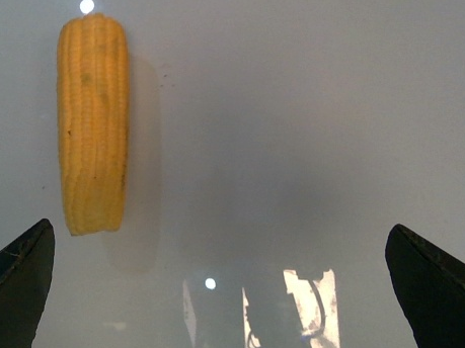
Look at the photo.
[INFO] longest extent of the corn seen at [92, 51]: 15.1 cm
[INFO] grip width for the corn seen at [92, 51]: 4.7 cm
[INFO] the corn seen at [92, 51] depth from viewpoint: 27.8 cm
